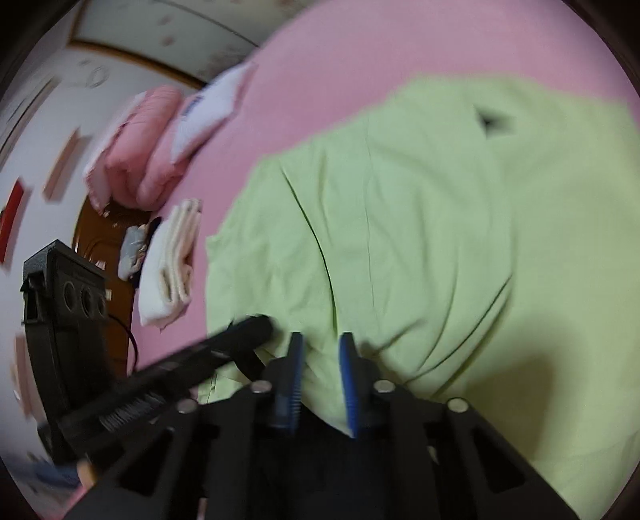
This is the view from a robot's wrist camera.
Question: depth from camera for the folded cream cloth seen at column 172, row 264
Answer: approximately 18.5 inches

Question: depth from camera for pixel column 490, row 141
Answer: approximately 4.7 inches

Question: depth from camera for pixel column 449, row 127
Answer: approximately 5.5 inches

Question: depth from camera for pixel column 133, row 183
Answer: approximately 35.2 inches

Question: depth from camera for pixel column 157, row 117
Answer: approximately 31.9 inches

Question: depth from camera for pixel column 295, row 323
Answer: approximately 7.9 inches

